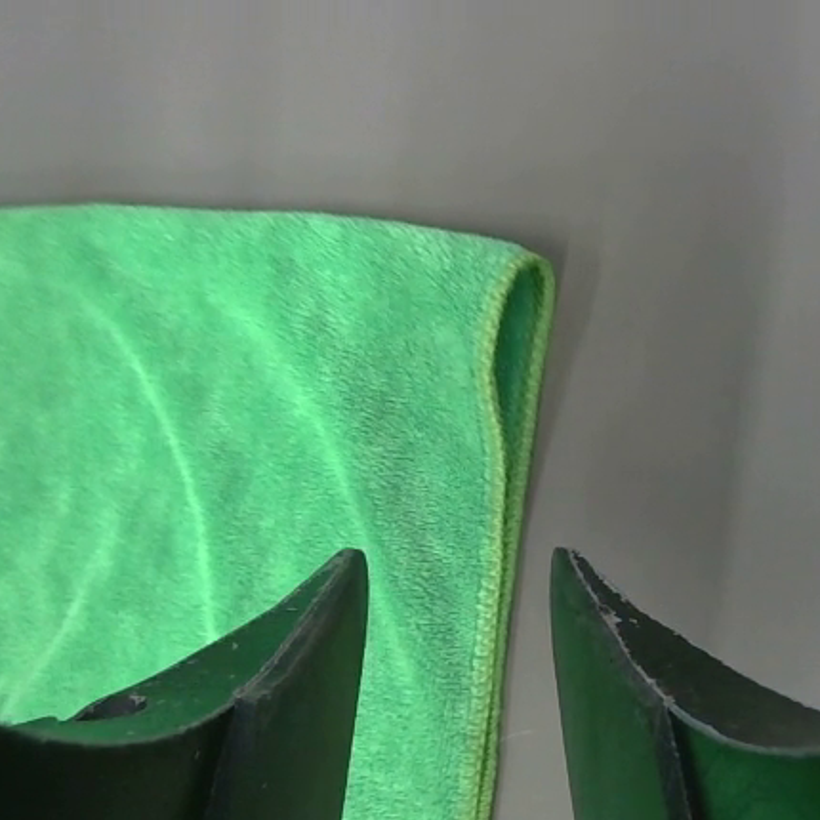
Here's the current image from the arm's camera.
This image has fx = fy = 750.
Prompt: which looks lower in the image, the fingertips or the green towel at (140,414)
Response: the fingertips

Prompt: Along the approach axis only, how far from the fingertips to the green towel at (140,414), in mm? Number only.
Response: 81

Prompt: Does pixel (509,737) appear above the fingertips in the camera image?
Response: no

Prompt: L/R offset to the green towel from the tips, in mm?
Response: left 101

